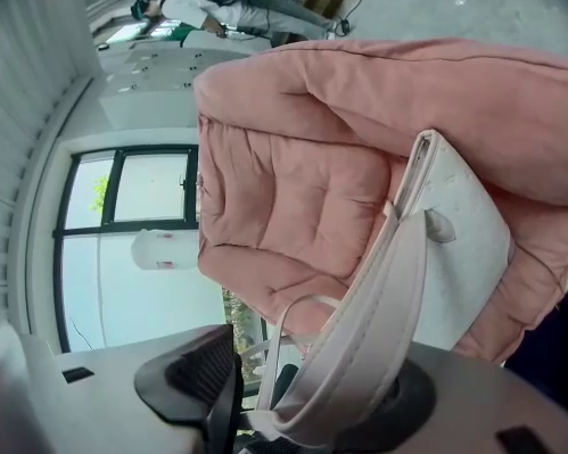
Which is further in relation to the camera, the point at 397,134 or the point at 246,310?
the point at 246,310

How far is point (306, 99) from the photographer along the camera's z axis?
29.1cm

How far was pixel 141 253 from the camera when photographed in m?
0.89

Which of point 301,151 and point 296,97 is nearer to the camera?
point 296,97

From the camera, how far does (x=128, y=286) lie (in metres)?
1.21

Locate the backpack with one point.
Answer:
(458,255)

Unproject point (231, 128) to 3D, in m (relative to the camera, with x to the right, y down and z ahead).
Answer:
(-0.138, -0.270, 0.424)

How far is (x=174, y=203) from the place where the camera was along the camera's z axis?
1.59 metres

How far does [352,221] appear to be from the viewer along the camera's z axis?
441mm

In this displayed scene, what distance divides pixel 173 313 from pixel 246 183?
5.121ft

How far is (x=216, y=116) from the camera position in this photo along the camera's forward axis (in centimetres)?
40.4

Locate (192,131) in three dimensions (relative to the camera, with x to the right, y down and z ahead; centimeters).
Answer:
(-93.5, -101.7, 156.4)

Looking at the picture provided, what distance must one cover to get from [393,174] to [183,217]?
68.98 inches

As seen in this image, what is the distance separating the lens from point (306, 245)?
20.10 inches

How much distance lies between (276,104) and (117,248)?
1.90 meters

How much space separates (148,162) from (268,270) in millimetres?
1989

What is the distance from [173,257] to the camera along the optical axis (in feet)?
3.22

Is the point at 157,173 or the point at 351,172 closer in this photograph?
the point at 351,172
